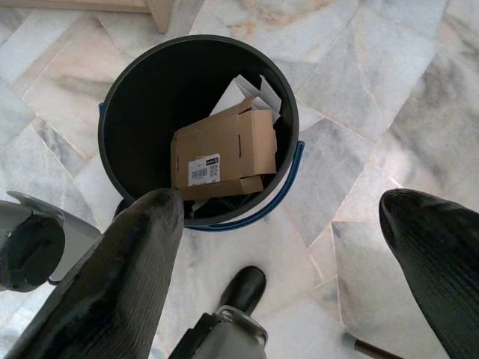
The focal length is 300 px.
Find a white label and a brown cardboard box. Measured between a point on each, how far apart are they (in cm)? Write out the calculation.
White label: pixel (203, 170), depth ≈ 56.2 cm
Brown cardboard box: pixel (221, 152), depth ≈ 52.4 cm
Gap across the image ≈ 4.6 cm
Depth gap = 56.2 - 52.4 = 3.8 cm
Distance = sqrt(gap across the image^2 + depth gap^2) = sqrt(4.6^2 + 3.8^2) = 6.0 cm
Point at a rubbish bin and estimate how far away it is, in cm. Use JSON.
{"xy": [170, 89], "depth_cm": 52.3}
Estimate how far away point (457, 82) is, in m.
0.710
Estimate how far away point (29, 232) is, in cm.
31.8
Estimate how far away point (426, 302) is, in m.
0.078
